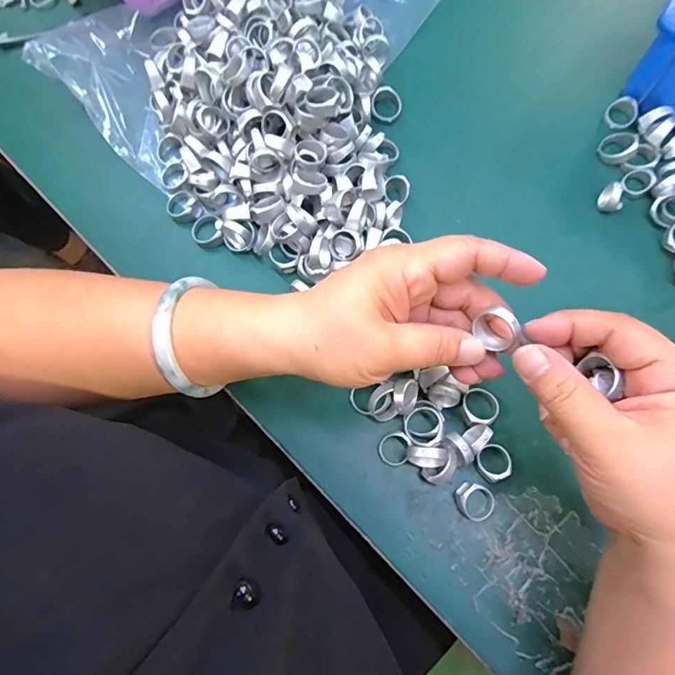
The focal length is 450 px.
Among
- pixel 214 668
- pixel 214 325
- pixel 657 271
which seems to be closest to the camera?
pixel 214 668

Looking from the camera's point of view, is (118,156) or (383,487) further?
(118,156)

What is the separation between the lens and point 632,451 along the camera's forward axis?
0.584 ft

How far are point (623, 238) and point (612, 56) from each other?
0.181 m

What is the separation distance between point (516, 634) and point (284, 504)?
0.532 ft

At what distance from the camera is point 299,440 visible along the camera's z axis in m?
0.301

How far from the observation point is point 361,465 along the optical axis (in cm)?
29.6

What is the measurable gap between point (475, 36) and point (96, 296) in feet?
1.301

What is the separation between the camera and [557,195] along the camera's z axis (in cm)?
35.8

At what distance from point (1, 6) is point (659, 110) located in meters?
0.583

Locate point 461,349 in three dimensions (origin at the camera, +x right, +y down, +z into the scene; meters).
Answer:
(0.062, 0.006, 0.220)

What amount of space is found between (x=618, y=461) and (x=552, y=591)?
0.453 ft

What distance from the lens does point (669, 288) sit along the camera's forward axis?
32.6 cm

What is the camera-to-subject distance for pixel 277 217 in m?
0.323

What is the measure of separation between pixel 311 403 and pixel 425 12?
365 millimetres

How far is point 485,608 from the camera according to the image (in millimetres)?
267

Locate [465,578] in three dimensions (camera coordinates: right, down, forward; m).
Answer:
(0.079, 0.150, 0.272)

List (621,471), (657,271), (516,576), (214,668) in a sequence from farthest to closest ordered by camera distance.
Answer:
(657,271), (516,576), (621,471), (214,668)

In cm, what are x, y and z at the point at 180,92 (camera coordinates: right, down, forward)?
(-12.6, -19.6, 36.4)

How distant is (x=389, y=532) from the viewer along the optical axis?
0.281 m

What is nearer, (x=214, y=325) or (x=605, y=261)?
(x=214, y=325)

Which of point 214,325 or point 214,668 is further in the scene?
point 214,325

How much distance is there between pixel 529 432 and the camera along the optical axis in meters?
0.301
